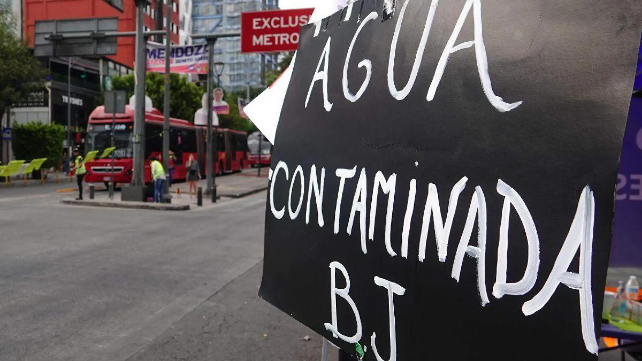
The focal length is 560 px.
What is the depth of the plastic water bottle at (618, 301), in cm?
264.1
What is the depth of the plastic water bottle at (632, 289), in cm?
284.0
